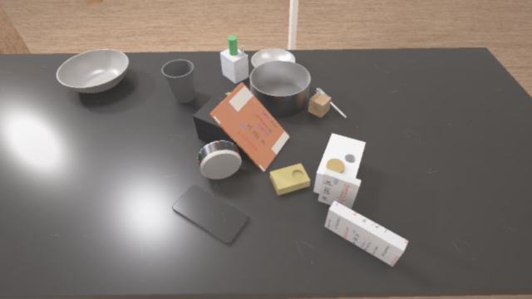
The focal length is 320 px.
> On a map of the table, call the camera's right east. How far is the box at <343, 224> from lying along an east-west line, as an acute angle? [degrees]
36 deg
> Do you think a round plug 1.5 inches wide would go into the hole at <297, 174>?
No
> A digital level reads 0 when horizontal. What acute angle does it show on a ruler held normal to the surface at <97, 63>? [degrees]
45 deg
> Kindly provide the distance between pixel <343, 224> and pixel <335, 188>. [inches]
2.7 inches
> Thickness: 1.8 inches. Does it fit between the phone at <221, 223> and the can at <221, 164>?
No
